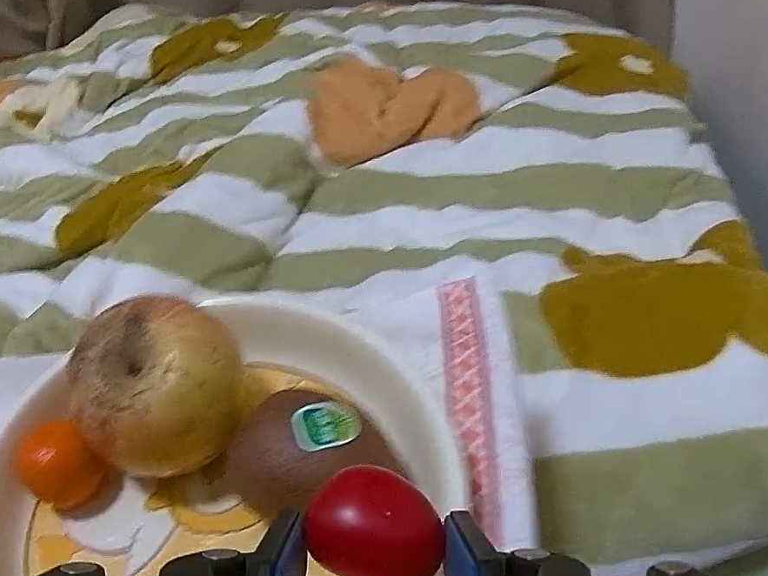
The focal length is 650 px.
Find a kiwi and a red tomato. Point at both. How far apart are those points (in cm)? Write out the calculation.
Kiwi: at (314, 442), depth ≈ 22.2 cm
Red tomato: at (375, 539), depth ≈ 13.4 cm
Difference in the image plane ≈ 2.3 cm
Depth difference = 22.2 - 13.4 = 8.8 cm
Total distance = √(difference in the image plane² + depth difference²) = √(2.3² + 8.8²) = 9.1 cm
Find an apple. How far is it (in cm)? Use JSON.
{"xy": [157, 398], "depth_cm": 22.5}
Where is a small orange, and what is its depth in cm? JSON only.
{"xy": [59, 461], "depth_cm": 24.3}
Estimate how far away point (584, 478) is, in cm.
39.8
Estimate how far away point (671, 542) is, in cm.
37.7
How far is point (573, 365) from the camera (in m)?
0.44
